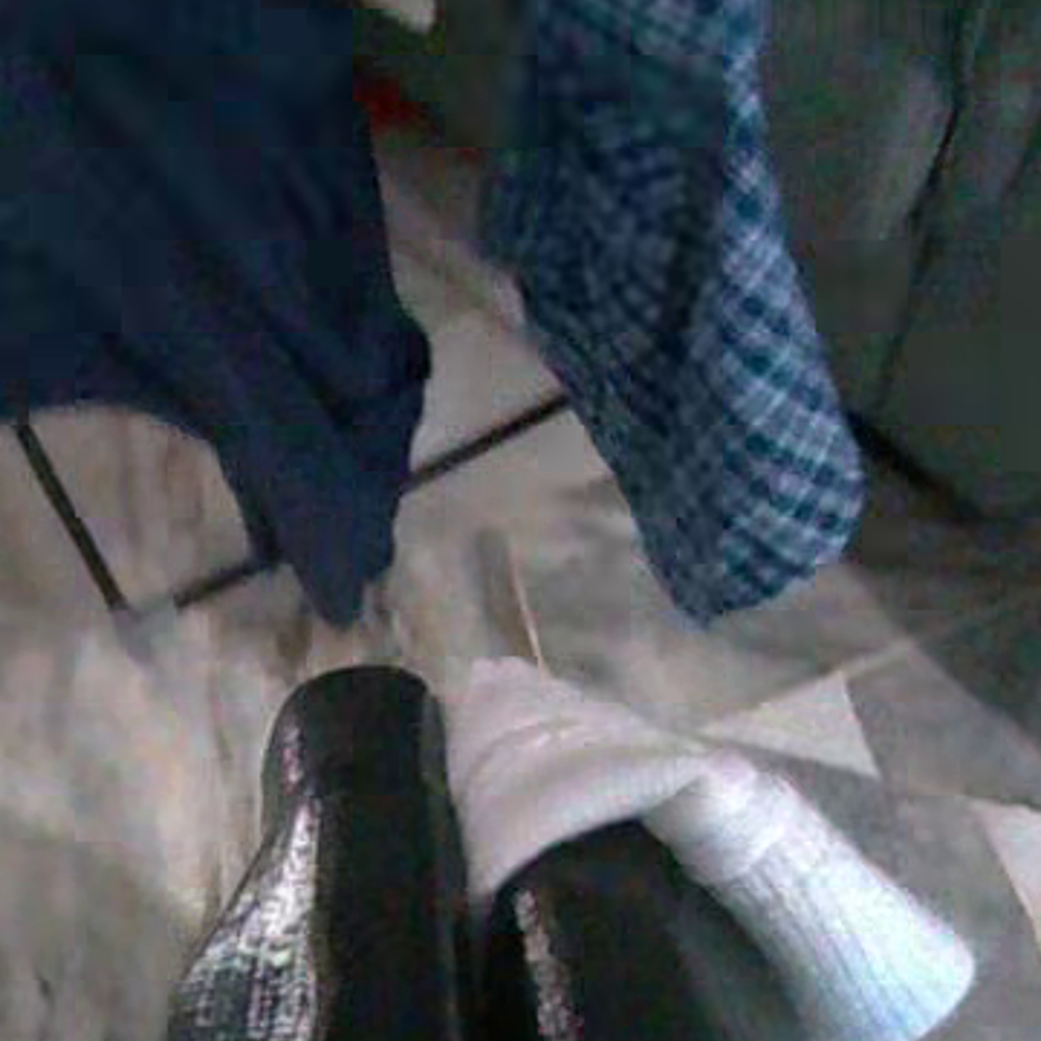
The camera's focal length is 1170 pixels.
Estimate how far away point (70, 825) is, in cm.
92.9
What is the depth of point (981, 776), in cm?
84.9
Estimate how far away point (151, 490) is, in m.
1.109
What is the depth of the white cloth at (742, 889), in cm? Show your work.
Physical size: about 3.5 cm
Edges: (449, 758), (969, 991)
Size in pixels = sqrt((969 - 449)^2 + (991 - 758)^2) = 570 px
Depth = focal length * physical size / size in pixels = 1170 * 3.5 / 570 = 7.2 cm
